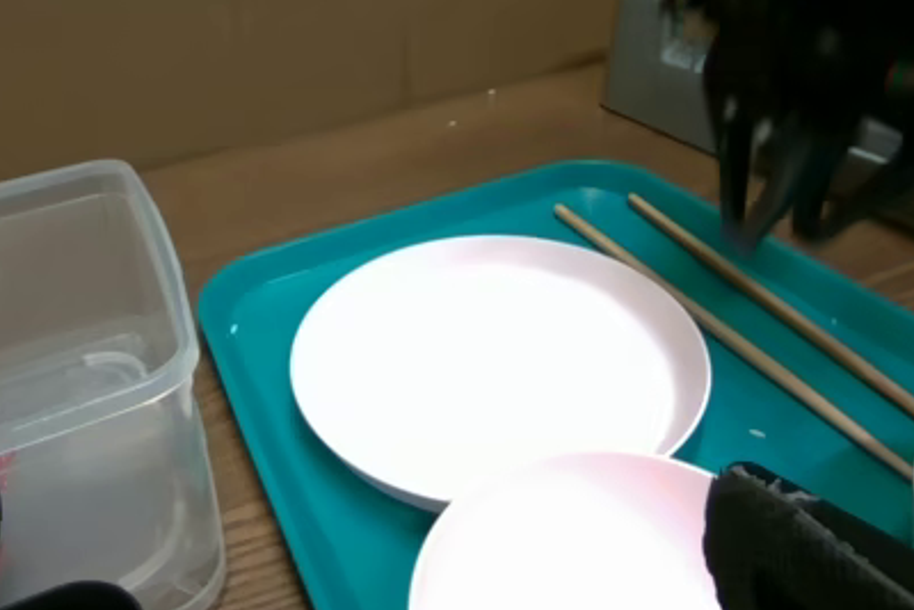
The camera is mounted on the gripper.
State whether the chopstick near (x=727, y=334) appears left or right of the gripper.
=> right
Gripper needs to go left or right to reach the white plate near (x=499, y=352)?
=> right
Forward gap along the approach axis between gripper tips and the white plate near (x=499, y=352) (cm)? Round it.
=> approximately 23 centimetres
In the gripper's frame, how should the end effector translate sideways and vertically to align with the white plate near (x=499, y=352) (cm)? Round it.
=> 7 centimetres to the right and 14 centimetres down
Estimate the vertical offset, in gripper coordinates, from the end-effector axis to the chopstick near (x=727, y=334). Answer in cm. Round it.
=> 13 centimetres down
